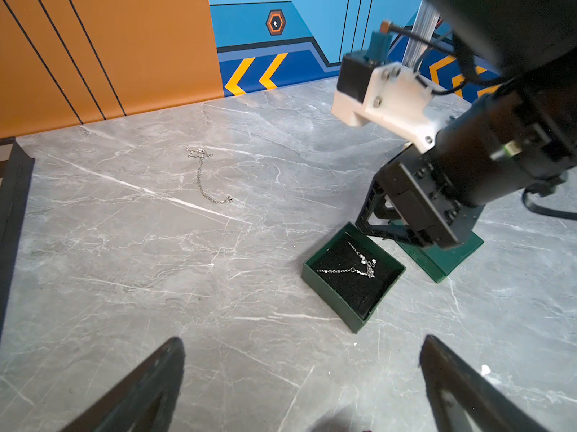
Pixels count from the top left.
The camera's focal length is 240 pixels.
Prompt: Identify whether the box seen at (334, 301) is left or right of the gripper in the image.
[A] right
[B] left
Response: [A]

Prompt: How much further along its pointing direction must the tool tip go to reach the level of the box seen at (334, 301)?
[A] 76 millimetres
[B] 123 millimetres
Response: [B]

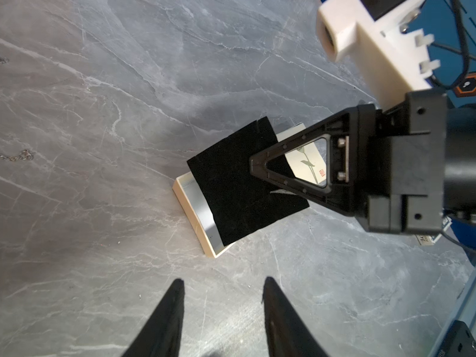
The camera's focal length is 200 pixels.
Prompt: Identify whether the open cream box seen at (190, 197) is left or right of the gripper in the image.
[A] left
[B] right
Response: [A]

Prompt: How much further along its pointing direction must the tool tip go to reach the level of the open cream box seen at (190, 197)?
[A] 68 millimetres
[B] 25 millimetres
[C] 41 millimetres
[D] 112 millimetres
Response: [D]

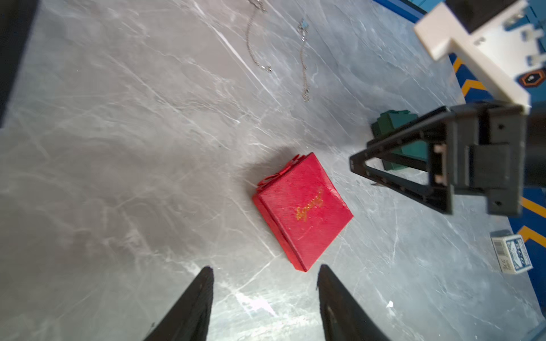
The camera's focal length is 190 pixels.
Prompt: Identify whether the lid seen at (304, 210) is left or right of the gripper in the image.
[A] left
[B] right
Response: [B]

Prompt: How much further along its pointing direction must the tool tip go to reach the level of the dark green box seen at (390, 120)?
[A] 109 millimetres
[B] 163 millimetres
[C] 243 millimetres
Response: [C]

